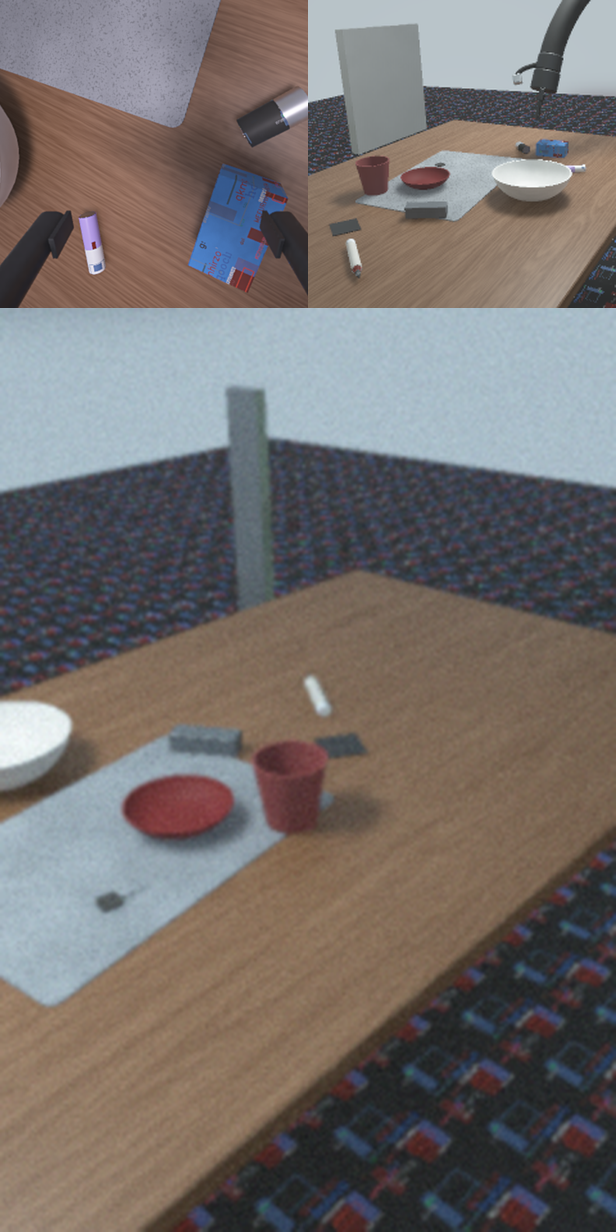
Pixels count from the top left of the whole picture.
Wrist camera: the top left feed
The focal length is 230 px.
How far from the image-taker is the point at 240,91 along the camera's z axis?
19.2 cm

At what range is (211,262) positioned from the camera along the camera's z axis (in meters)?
0.190

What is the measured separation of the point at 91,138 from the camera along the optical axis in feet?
0.837

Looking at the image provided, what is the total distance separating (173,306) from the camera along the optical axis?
25.8cm

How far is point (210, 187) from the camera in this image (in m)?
0.218

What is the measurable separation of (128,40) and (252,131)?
0.141 meters

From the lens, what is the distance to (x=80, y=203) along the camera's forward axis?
27.7cm

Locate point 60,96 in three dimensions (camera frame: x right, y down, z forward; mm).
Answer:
(-102, -63, 260)

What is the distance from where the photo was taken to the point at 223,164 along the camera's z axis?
20.6 centimetres

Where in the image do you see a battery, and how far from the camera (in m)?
(276, 116), 0.163 m

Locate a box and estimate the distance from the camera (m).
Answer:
(235, 226), 0.177 m

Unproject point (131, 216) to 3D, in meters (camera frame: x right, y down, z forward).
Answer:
(-0.023, 0.067, 0.255)

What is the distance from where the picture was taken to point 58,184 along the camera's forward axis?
0.284 metres

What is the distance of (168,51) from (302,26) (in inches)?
4.22
